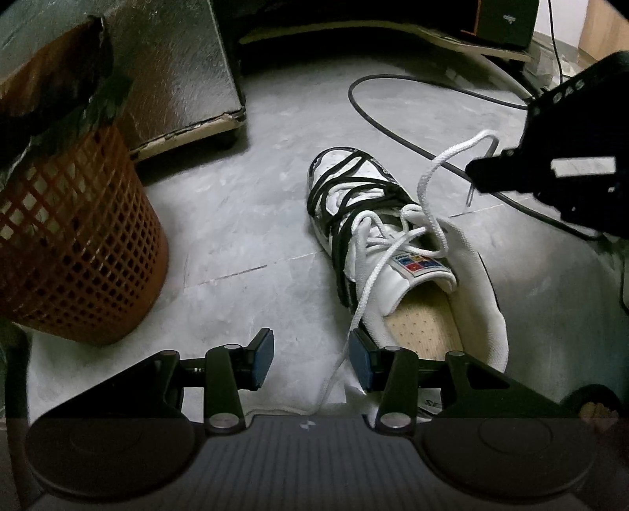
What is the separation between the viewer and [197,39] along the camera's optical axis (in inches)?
9.41

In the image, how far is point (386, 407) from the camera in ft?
0.214

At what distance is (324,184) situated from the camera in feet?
0.858

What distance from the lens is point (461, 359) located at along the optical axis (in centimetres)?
8.4

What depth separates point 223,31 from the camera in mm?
249

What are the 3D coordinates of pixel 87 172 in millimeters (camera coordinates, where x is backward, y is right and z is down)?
(-158, -160, -64)

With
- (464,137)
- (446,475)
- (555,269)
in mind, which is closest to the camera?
(446,475)

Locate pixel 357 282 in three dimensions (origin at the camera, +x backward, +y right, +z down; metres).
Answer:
(-0.177, 0.030, 0.012)

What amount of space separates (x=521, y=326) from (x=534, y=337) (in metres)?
0.022

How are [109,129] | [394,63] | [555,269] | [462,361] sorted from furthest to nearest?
[394,63] → [555,269] → [109,129] → [462,361]

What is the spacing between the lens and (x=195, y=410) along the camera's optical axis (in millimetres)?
225

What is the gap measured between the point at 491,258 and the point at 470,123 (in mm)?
272

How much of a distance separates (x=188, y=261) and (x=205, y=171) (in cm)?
14.9

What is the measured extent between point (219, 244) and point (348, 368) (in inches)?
7.62

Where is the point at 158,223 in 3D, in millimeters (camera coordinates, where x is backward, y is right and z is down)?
(-300, -172, -44)

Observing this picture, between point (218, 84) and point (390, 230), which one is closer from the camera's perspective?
point (390, 230)

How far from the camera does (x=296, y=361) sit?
0.813ft

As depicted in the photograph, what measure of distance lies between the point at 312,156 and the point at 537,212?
32.0 centimetres

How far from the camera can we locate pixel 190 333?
27.0cm

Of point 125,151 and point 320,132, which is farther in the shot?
point 320,132

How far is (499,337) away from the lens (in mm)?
147

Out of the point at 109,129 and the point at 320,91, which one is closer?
the point at 109,129

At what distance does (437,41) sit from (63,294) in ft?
2.059
